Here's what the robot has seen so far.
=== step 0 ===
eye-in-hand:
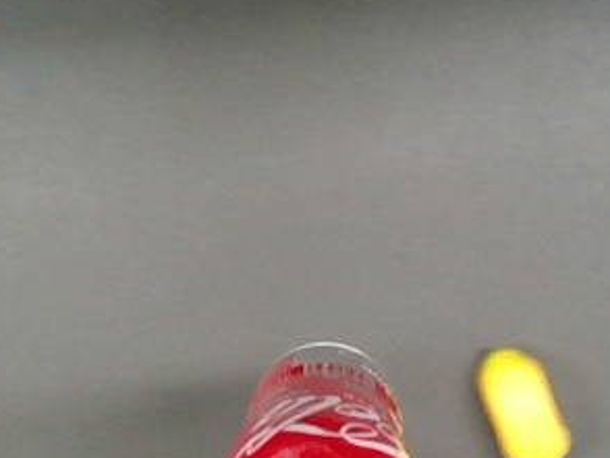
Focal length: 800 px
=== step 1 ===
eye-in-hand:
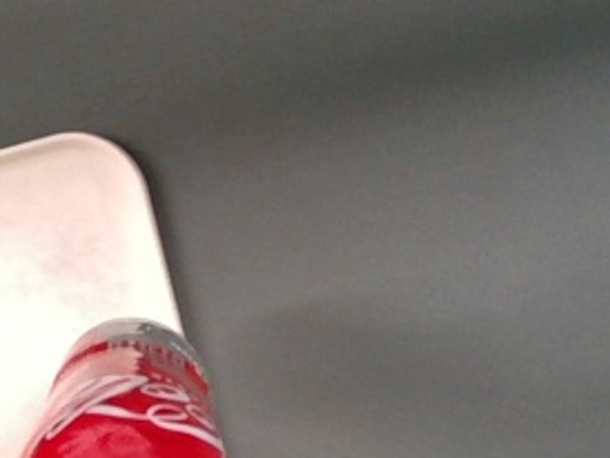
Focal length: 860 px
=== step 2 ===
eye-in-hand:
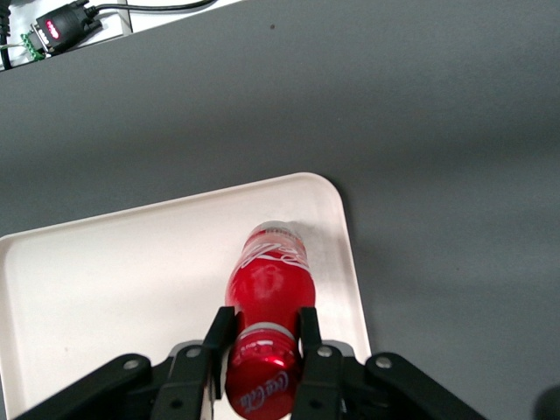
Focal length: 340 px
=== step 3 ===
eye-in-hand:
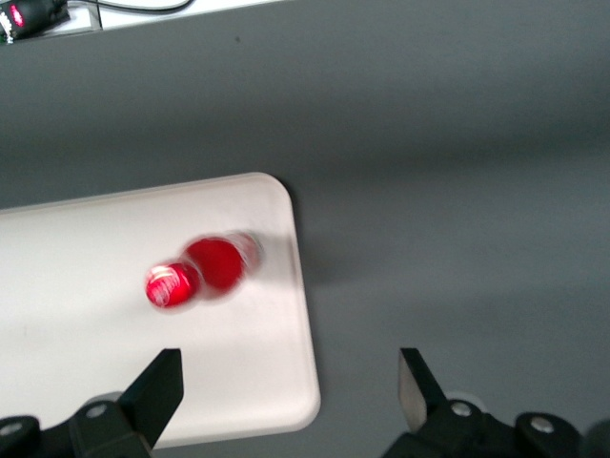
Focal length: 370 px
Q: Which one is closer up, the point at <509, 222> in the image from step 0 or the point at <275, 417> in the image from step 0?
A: point at <275, 417> in the image from step 0
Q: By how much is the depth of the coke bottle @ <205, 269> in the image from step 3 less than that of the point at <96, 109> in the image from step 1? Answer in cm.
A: 13.5
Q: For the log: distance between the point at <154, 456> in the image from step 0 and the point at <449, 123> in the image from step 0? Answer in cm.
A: 31.7
